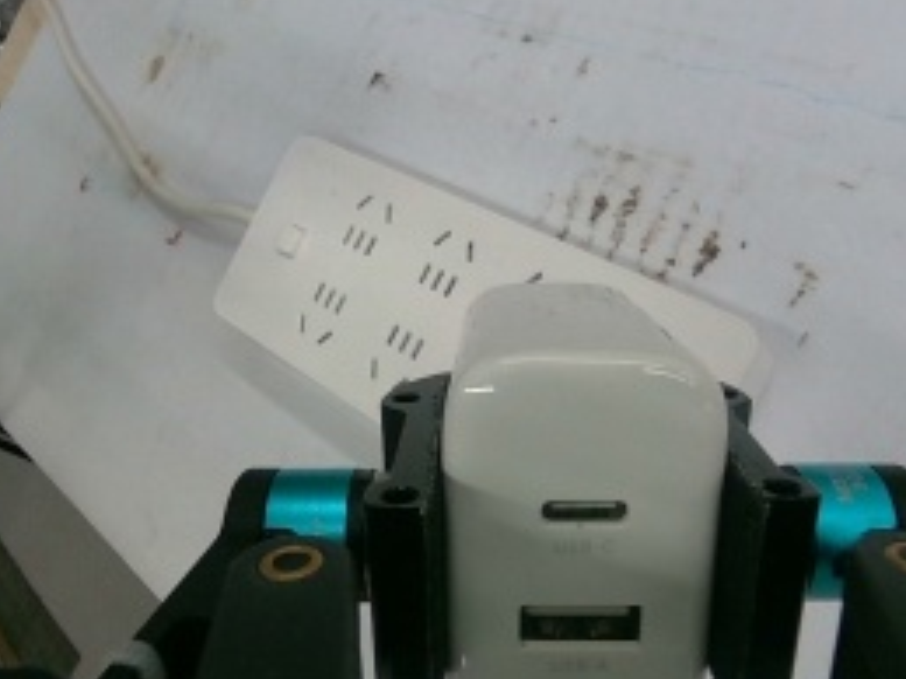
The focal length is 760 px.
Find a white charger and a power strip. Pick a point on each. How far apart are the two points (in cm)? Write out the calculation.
White charger: pixel (585, 411), depth ≈ 7.9 cm
Power strip: pixel (369, 260), depth ≈ 29.0 cm
Difference across the image ≈ 7.4 cm
Depth difference = 29.0 - 7.9 = 21.1 cm
Total distance = √(difference across the image² + depth difference²) = √(7.4² + 21.1²) = 22.4 cm
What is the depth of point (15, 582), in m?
1.682
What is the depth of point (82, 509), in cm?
38.7
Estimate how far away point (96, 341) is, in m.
0.409
